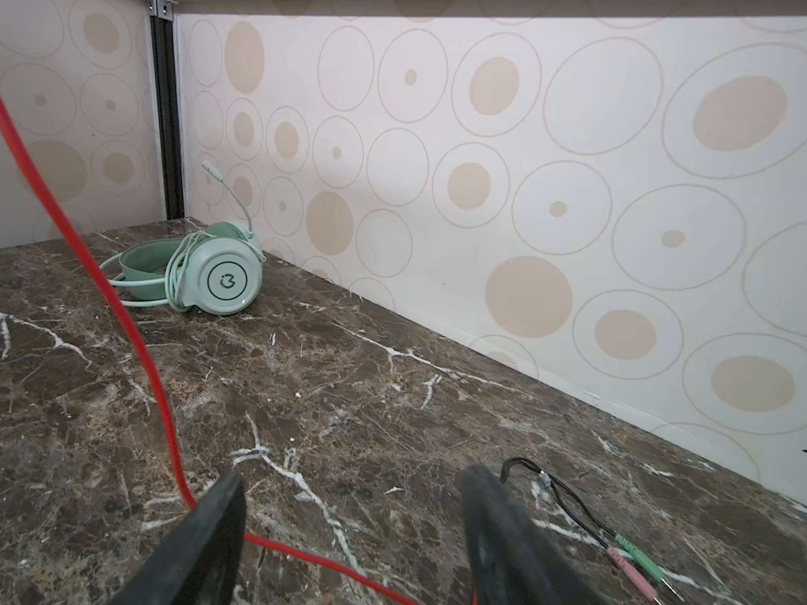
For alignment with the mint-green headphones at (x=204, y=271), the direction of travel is left.
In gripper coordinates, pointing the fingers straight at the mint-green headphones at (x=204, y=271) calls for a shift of 0.19 metres to the left and 0.11 metres down.
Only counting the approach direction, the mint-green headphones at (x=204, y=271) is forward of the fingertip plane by 0.36 metres.
